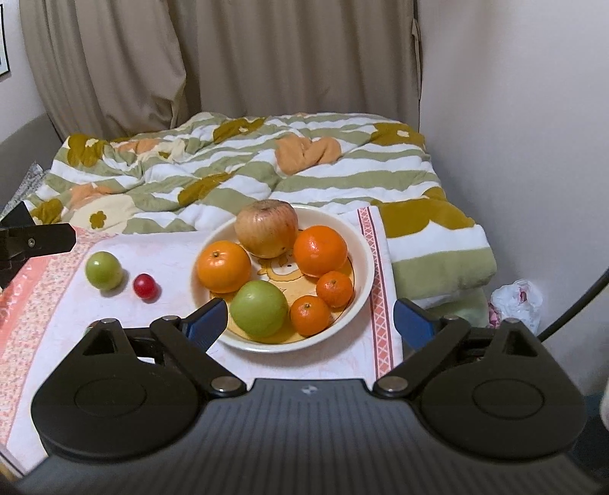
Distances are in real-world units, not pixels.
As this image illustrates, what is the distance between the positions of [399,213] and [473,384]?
511 mm

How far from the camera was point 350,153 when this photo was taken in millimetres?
884

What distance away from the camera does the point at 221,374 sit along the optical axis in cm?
6.2

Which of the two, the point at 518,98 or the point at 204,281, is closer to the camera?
the point at 204,281

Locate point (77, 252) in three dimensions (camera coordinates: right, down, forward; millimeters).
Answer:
(-416, 28, 386)

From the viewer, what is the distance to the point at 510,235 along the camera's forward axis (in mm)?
630

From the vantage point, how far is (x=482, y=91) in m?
0.646

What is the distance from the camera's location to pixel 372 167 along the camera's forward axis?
0.819 metres

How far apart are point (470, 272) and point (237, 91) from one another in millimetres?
1336

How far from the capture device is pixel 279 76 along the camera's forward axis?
1224 millimetres

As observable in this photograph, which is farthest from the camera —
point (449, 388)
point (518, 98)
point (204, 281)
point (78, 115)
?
point (78, 115)

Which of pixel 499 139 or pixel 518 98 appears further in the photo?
pixel 499 139

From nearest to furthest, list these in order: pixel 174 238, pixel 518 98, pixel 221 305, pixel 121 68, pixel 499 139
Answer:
pixel 221 305
pixel 174 238
pixel 518 98
pixel 499 139
pixel 121 68

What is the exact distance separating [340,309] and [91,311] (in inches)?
12.97

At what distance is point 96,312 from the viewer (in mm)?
294

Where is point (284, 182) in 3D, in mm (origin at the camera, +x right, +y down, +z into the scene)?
(-73, -161, 828)

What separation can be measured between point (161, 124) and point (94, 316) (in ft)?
4.311

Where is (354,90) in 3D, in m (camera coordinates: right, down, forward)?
(0.226, -0.726, 1.276)

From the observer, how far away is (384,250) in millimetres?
338

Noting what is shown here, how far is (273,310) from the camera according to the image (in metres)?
0.240

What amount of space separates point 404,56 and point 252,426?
4.561 feet

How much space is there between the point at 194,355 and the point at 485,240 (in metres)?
0.530
